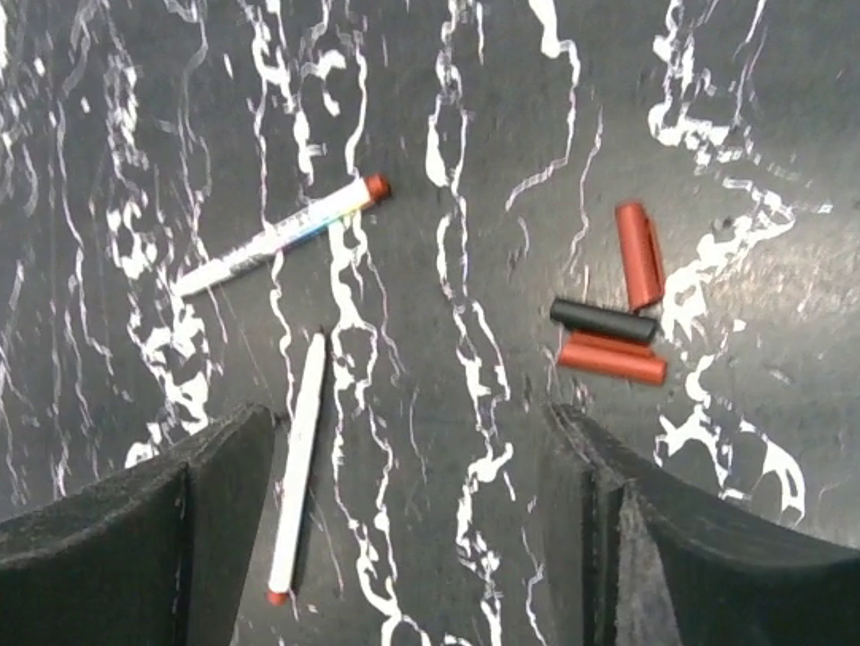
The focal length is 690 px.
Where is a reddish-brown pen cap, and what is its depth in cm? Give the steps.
Position in the image: (641, 250)
Edge pixels: (632, 200), (649, 306)
Size in pixels = √((649 - 632)² + (306 - 200)²) = 107 px
True size ≈ 4.2 cm
Distance from the camera = focal length · true size / size in pixels = 690 · 4.2 / 107 = 27.1 cm
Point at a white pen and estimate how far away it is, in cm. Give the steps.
Position in the image: (312, 373)
Edge pixels: (277, 604), (317, 333)
Size in pixels = √((317 - 277)² + (604 - 333)²) = 274 px
True size ≈ 13.0 cm
Distance from the camera = focal length · true size / size in pixels = 690 · 13.0 / 274 = 32.7 cm
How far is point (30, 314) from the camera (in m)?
0.406
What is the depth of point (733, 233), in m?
0.265
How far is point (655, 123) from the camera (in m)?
0.277
